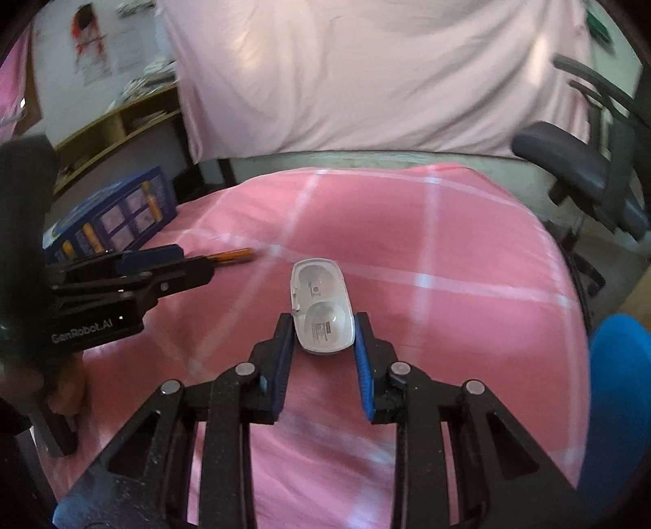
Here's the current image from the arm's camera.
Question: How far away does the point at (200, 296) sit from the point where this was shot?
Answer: 15.4 cm.

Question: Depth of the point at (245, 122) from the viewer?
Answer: 101.5 cm.

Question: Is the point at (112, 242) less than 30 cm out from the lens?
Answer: Yes.

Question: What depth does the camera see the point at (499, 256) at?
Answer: 13.1 cm.

